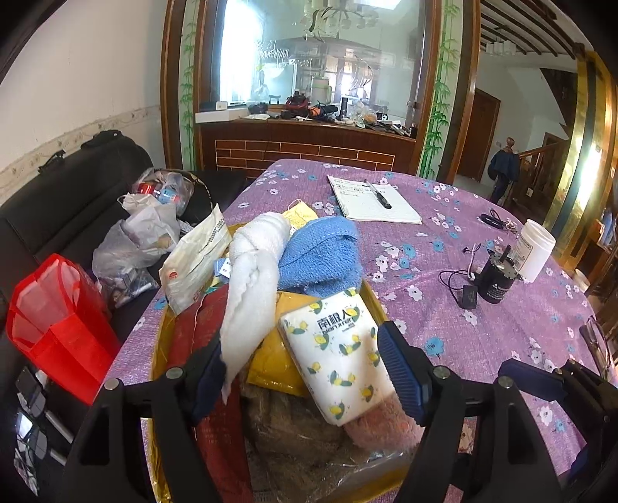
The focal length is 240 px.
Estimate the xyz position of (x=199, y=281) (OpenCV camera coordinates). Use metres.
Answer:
(-0.105, 0.021, 0.211)

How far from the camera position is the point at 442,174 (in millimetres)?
1227

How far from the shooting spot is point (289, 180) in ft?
1.73

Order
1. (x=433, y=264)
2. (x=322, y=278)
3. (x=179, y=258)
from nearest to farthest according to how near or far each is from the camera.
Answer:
(x=322, y=278), (x=179, y=258), (x=433, y=264)

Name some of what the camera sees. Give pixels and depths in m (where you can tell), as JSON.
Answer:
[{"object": "white towel", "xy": [251, 279], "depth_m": 0.127}, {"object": "white jar", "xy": [535, 250]}, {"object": "red bag", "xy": [58, 321]}, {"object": "lemon-print tissue pack", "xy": [340, 352], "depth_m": 0.127}, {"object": "pen", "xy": [385, 202], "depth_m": 0.484}, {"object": "blue towel", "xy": [321, 252], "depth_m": 0.172}]

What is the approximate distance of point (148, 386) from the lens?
6.2 centimetres

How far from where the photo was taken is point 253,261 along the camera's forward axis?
0.14m

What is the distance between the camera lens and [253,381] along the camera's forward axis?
0.448ft

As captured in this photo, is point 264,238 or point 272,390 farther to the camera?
point 264,238

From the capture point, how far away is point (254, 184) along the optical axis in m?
0.51

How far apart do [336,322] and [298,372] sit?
0.04 m

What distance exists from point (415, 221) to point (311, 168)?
0.32 metres

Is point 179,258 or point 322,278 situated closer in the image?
point 322,278

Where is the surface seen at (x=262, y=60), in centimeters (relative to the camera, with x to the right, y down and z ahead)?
(-26.7, -115.3, 99.6)

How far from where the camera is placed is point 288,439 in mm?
113

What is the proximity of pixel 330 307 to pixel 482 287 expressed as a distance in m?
0.29

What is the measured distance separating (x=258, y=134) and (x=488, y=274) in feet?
3.83

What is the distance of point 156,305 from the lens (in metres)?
0.23
